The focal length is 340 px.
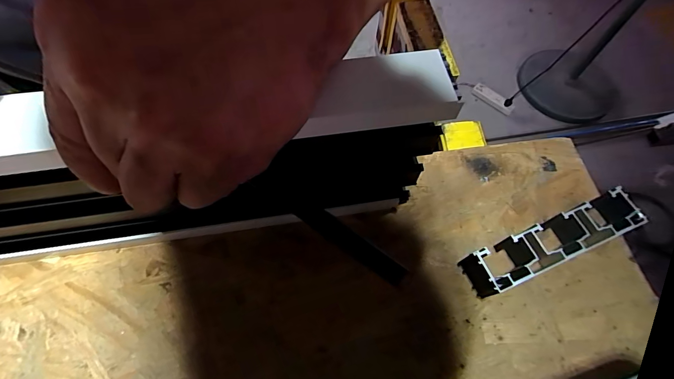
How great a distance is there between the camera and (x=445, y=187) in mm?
301

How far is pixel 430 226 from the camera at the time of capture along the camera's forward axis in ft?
0.944

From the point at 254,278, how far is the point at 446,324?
0.151m

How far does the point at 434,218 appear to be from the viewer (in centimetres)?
29.1

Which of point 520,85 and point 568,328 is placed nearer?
point 568,328

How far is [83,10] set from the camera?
11.4 cm

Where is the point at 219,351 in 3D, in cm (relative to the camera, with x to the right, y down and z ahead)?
(-8.5, 11.7, 24.7)

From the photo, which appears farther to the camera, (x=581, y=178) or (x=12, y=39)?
(x=581, y=178)

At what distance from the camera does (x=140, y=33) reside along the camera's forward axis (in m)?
0.115

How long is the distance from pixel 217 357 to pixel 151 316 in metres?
0.060

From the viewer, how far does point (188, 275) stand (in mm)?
269

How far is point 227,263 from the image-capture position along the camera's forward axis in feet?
0.902

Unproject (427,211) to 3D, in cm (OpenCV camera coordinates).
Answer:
(7.7, 1.9, 29.4)

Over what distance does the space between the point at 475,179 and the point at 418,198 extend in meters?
0.056

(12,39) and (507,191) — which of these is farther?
(507,191)

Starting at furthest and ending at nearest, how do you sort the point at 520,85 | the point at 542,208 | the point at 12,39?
1. the point at 520,85
2. the point at 542,208
3. the point at 12,39

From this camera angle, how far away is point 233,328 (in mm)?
254

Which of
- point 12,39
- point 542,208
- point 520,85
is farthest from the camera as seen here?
point 520,85

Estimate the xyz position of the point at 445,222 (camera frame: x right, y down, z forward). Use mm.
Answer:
(91, 28, 290)

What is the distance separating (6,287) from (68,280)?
0.046 metres

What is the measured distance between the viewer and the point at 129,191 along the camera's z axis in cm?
13.9

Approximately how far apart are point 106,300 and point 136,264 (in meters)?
0.032

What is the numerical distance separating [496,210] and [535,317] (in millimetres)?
88
